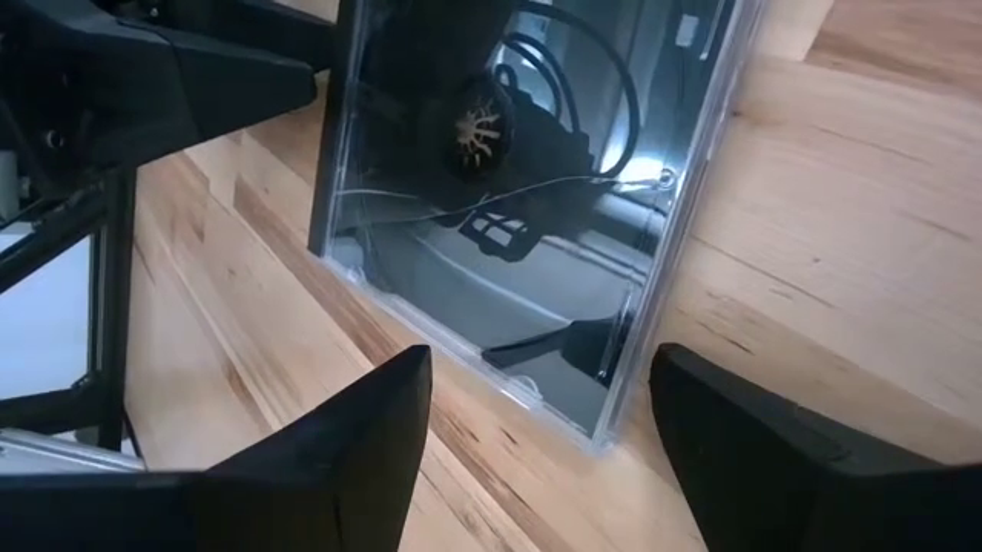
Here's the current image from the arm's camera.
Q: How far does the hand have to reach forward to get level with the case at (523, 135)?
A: Roughly 3.0 cm.
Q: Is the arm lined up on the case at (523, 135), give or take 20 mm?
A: nope
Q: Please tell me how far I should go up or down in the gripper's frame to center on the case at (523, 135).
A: Up by 4.5 cm.
